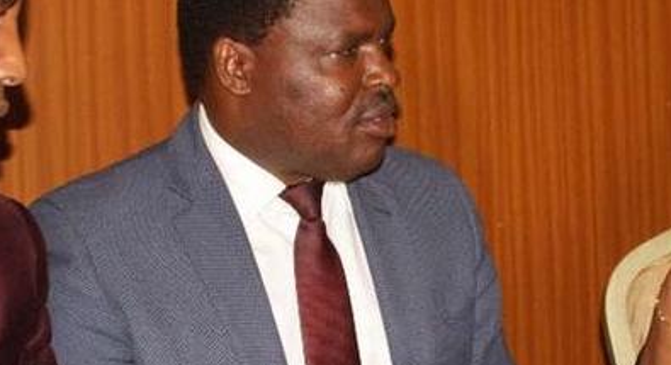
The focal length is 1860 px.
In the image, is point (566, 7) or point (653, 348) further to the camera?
point (566, 7)

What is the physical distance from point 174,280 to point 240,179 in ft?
0.88

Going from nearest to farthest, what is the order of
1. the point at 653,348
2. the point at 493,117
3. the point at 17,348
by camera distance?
the point at 17,348, the point at 653,348, the point at 493,117

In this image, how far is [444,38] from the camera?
398 cm

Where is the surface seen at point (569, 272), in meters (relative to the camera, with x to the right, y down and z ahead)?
(0.53, 0.21, 4.25)

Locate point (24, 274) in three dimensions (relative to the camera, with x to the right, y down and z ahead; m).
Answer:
(-0.45, 0.13, 2.70)

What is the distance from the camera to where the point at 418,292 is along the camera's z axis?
3.31 m

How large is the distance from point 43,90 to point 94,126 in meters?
0.13

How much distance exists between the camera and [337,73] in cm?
326

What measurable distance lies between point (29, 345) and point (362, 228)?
32.2 inches

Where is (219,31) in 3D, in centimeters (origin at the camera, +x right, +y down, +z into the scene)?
(-21, -27, 337)

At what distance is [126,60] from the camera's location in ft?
11.7

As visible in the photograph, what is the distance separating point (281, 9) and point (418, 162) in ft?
1.38

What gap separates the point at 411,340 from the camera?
3269mm

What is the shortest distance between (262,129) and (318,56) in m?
0.16

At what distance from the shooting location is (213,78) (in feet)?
11.1

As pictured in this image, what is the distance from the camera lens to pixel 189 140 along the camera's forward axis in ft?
10.8

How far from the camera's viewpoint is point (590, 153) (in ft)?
14.0

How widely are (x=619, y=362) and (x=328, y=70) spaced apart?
2.47 feet

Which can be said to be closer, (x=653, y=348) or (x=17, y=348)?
(x=17, y=348)

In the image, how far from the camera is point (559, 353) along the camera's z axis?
424 cm

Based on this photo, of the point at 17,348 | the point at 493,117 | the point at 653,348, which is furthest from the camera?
the point at 493,117

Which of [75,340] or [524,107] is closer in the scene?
[75,340]
